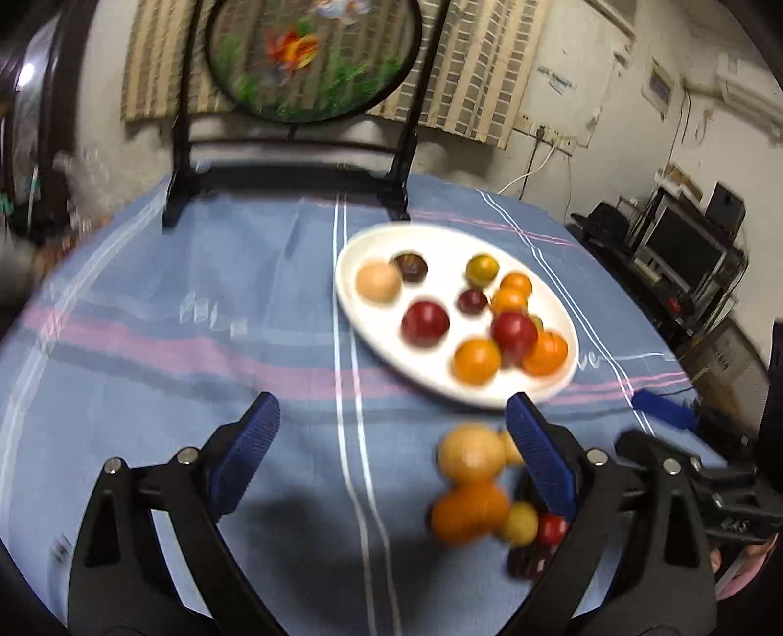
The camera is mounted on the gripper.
(1) How wide does the hand have to open to take the dark fruit located at (425, 321)? Use inches. Use a full sentence.
Solution: The physical width of the dark fruit located at (425, 321) comes out to 1.3 inches.
(2) How do the dark fruit located at (425, 321) and the orange located at (471, 511) compare, which is closer to the camera? Use a full sentence.
Solution: For the dark fruit located at (425, 321) versus the orange located at (471, 511), closer to the camera is the orange.
(3) What's the camera's distance to the tan round fruit located at (471, 453)? Use inches. Use a full sentence.
Solution: The camera is separated from the tan round fruit located at (471, 453) by 6.5 inches.
